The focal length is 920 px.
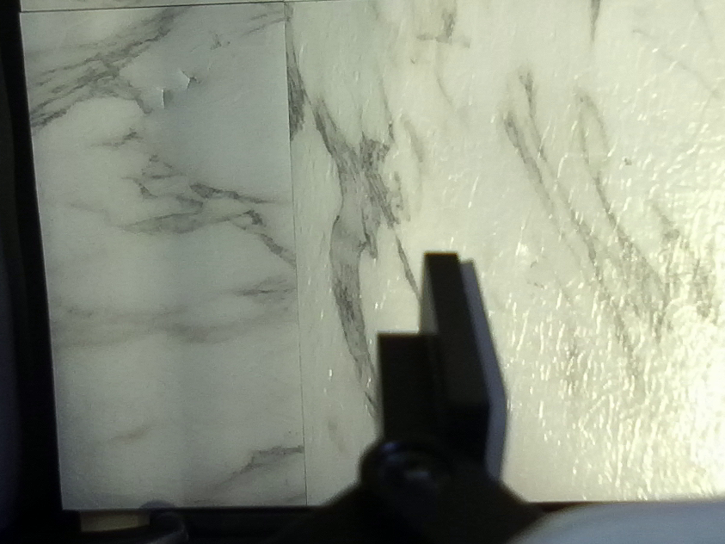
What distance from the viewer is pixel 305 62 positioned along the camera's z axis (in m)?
0.552

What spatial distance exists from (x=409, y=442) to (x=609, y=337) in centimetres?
48.3

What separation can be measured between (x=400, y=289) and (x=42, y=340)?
222mm

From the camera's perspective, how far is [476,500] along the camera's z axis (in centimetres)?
10.1

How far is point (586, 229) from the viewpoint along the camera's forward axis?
0.562 metres

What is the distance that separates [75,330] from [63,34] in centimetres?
17.7

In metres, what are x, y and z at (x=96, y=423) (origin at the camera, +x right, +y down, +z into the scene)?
(-0.166, 0.095, 0.588)

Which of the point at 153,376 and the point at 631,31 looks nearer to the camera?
the point at 631,31

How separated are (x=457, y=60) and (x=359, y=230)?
0.371 ft

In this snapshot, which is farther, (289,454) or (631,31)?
(289,454)

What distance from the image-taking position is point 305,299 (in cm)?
57.3

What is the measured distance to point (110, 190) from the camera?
56.6cm

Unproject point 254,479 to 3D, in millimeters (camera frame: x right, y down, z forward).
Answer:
(-68, 130, 591)

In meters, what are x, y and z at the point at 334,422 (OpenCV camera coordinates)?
(-0.017, 0.093, 0.584)

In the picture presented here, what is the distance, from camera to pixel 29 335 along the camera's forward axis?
0.578m

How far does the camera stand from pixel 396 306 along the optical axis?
1.877ft

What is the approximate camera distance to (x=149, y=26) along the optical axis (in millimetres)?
551

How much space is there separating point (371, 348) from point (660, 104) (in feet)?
0.721

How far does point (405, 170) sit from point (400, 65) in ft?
0.196

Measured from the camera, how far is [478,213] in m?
0.562
